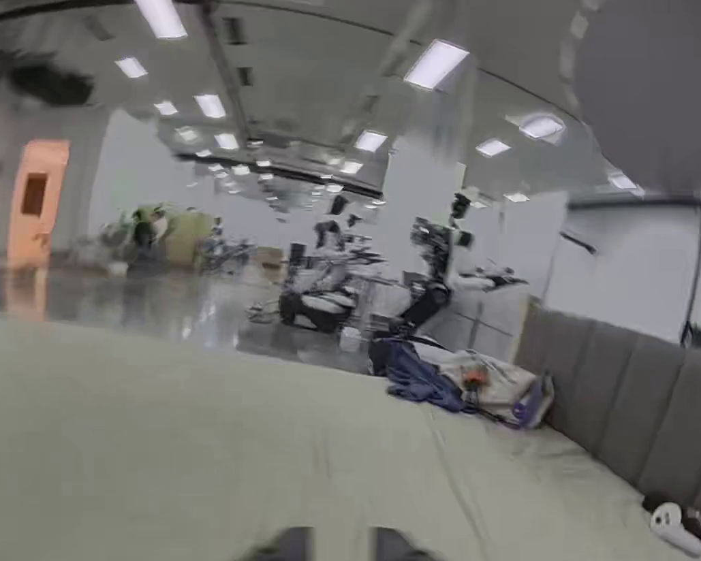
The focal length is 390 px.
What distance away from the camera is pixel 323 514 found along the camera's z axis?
0.43 m

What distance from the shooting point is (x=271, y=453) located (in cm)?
57.7

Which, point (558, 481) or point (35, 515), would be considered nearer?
point (35, 515)

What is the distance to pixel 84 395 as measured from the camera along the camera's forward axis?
0.59 meters

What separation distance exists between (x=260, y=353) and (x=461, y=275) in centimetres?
183.6

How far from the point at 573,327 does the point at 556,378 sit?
0.542 ft

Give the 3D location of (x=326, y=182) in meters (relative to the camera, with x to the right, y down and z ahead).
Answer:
(-0.480, -2.050, 7.915)

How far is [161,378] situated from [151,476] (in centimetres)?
42.4

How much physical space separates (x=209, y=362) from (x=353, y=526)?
2.404 ft

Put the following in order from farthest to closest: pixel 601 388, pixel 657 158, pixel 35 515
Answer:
pixel 657 158
pixel 601 388
pixel 35 515

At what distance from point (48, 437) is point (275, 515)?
1.176 ft

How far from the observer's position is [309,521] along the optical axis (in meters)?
0.41

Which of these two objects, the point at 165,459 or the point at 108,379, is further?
the point at 108,379

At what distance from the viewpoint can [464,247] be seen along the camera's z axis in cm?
282.1

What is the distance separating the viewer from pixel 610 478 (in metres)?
0.74

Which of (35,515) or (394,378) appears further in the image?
(394,378)

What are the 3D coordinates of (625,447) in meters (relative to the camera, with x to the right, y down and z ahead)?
(0.686, 0.371, 0.731)

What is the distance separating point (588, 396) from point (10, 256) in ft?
25.47

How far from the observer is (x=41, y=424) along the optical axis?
43.8 centimetres

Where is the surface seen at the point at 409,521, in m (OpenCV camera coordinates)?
(0.084, 0.330, 0.457)

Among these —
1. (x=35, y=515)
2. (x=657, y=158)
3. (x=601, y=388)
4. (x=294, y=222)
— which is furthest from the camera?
(x=294, y=222)

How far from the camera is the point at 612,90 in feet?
3.78

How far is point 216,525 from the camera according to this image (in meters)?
0.35
